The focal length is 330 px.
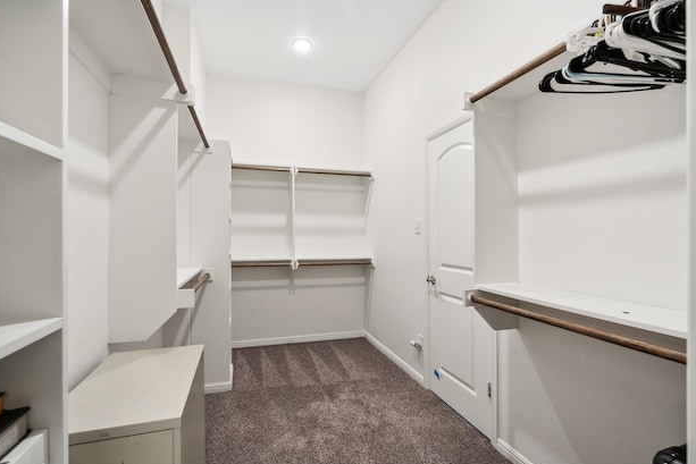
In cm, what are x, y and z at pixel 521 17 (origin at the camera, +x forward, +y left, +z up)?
(170, -88, 109)

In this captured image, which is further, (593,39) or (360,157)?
(360,157)

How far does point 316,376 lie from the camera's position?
2.82 metres

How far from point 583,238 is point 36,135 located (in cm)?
180

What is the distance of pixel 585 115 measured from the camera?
1398 millimetres

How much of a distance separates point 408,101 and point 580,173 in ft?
5.83

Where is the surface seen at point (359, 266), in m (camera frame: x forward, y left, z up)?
(3.87, -0.13, -0.40)

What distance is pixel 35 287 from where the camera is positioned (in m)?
0.69

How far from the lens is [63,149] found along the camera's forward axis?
69cm

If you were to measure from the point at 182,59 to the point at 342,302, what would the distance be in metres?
2.73

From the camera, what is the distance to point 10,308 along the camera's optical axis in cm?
68

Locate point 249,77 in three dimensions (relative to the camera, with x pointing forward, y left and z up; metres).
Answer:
(3.56, 1.04, 1.63)

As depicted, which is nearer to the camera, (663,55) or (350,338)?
(663,55)

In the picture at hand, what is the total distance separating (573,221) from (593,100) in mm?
503

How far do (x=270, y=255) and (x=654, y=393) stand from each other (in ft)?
10.2

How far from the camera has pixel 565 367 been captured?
1.47 meters

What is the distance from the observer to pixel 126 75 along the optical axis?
152cm

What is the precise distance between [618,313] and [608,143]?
70cm

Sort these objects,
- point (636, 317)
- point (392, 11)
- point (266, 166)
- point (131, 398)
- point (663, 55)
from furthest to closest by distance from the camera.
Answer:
1. point (266, 166)
2. point (392, 11)
3. point (131, 398)
4. point (636, 317)
5. point (663, 55)

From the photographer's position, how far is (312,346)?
140 inches

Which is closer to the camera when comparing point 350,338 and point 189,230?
point 189,230

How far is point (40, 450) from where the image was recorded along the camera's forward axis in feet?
2.14

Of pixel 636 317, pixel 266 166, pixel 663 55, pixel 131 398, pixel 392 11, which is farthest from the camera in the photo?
pixel 266 166
